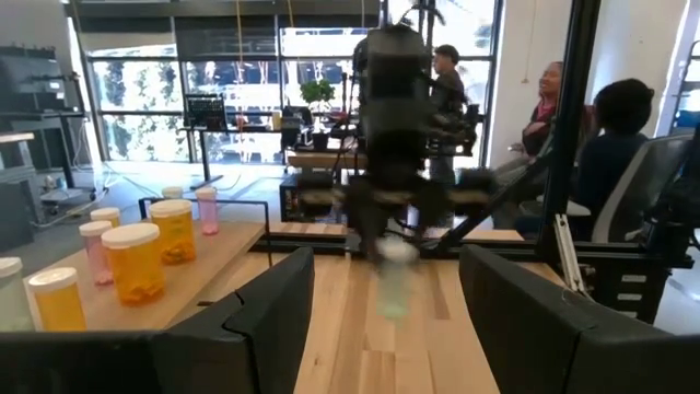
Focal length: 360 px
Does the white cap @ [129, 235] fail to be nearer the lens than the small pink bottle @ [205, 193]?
no
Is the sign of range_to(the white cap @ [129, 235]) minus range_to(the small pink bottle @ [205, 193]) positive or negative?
negative
